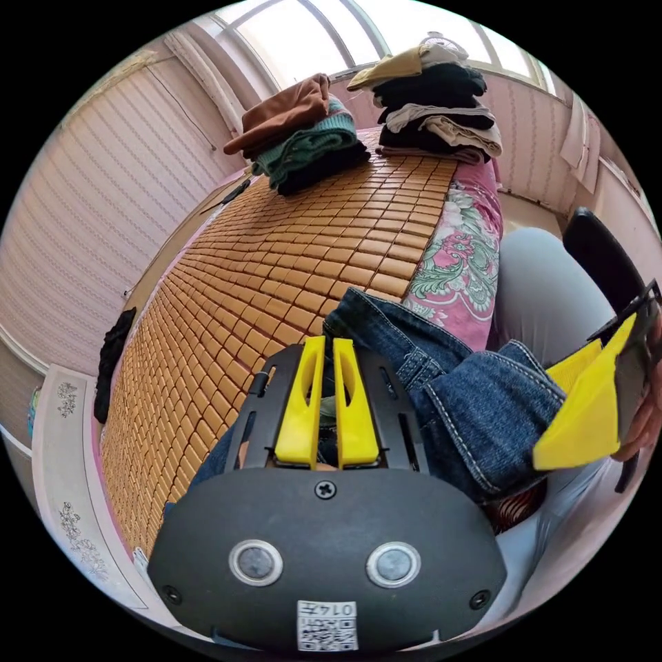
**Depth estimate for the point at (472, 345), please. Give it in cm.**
19.3

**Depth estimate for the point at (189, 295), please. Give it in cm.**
47.2

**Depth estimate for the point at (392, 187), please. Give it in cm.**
34.2

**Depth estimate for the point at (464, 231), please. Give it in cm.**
24.5

